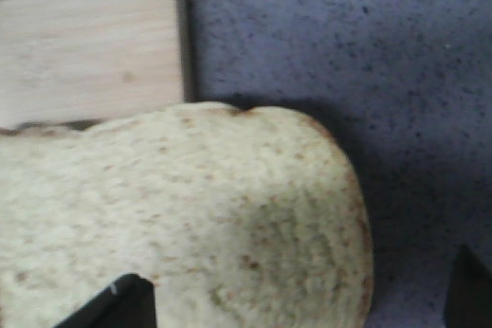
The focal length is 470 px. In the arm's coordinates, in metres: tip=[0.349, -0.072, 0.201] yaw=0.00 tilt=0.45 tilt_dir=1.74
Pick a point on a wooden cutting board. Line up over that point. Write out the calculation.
Wooden cutting board: pixel (83, 50)
Spot straight below the gripper: (313, 272)
Offset right in the picture ≈ -0.098 m
Offset up in the picture ≈ 0.096 m
Picture right, in the arm's axes = (cos(yaw), sin(yaw)) = (cos(0.00), sin(0.00)) = (1.000, 0.000)
Picture up, in the arm's axes = (-sin(yaw), cos(yaw)) = (0.000, 1.000)
Move = offset right × picture right + offset up × picture up = -0.098 × (1.000, 0.000) + 0.096 × (0.000, 1.000) = (-0.098, 0.096) m
Goal = tip + move = (0.349, -0.072) + (-0.098, 0.096) = (0.251, 0.024) m
Distance to move = √((-0.098)² + 0.096²) = 0.137 m
Lined up before the move (within 0.02 m)? 0.137 ≥ 0.02, so no
